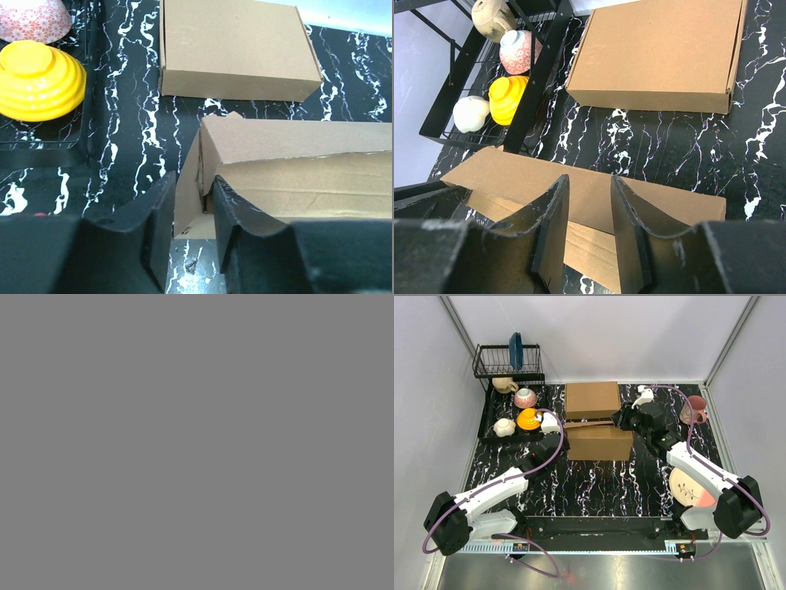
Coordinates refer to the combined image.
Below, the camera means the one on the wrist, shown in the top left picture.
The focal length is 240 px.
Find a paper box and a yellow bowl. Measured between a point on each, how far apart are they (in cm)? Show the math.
Paper box: pixel (294, 147), depth ≈ 15.0 cm
Yellow bowl: pixel (37, 79), depth ≈ 28.7 cm
Difference in the image plane ≈ 27.0 cm
Depth difference = 28.7 − 15.0 = 13.7 cm
Total distance = √(difference in the image plane² + depth difference²) = √(27.0² + 13.7²) = 30.3 cm
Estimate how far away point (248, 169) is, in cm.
15.6
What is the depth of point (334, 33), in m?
0.544
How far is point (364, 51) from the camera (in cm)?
53.6
